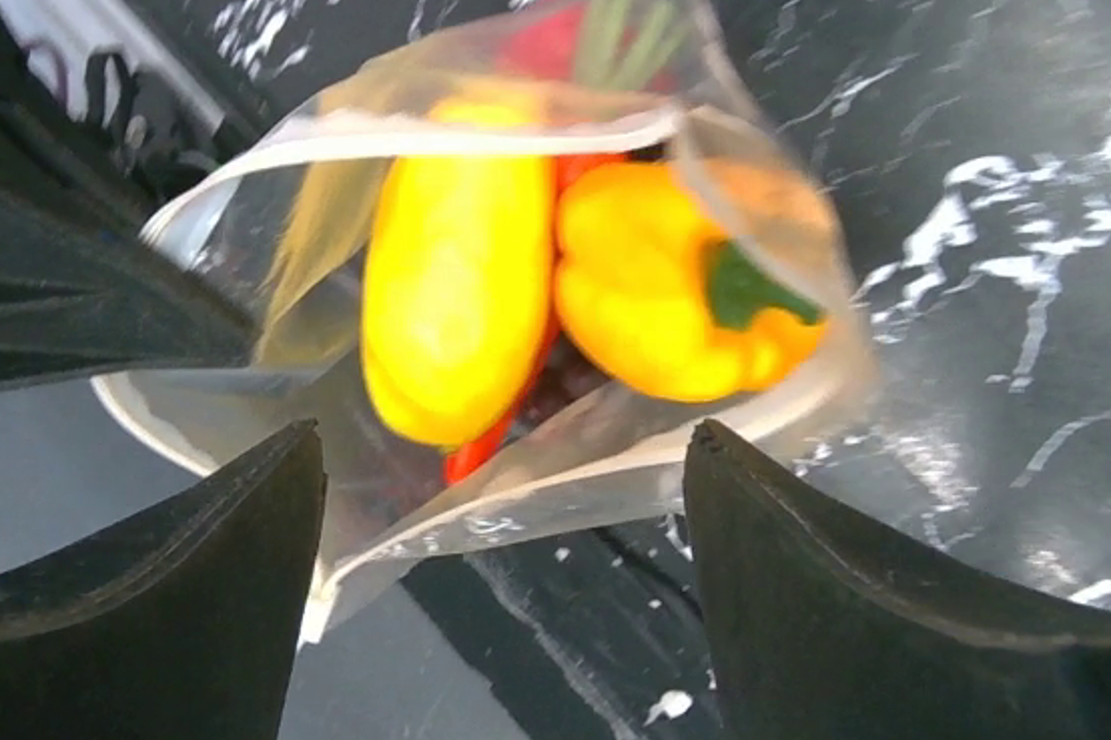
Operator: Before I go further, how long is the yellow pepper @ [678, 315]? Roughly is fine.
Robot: I'd guess 8 centimeters.
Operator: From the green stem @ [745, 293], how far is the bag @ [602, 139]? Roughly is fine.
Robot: About 9 centimeters, straight-line.
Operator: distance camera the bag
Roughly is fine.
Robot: Approximately 17 centimeters.
